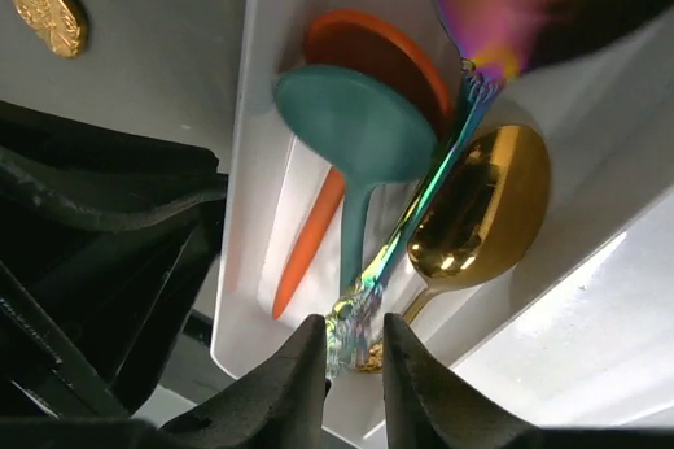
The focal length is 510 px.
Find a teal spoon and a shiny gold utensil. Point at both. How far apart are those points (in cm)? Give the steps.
Teal spoon: at (345, 116), depth ≈ 12.1 cm
Shiny gold utensil: at (477, 230), depth ≈ 13.5 cm
Offset across the image ≈ 4.4 cm
Depth offset = 13.5 - 12.1 = 1.4 cm
Total distance = √(offset across the image² + depth offset²) = √(4.4² + 1.4²) = 4.6 cm
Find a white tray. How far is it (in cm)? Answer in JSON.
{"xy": [602, 109], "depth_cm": 11.4}
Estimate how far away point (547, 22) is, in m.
0.095
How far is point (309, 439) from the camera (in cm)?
11.3
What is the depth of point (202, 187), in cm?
13.7
